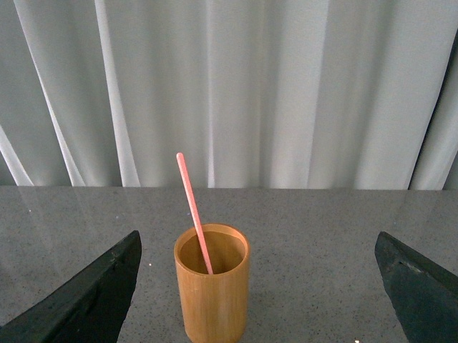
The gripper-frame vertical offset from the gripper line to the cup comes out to 187 millimeters down.
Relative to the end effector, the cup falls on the left.
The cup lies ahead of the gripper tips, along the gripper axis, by 112 millimeters.
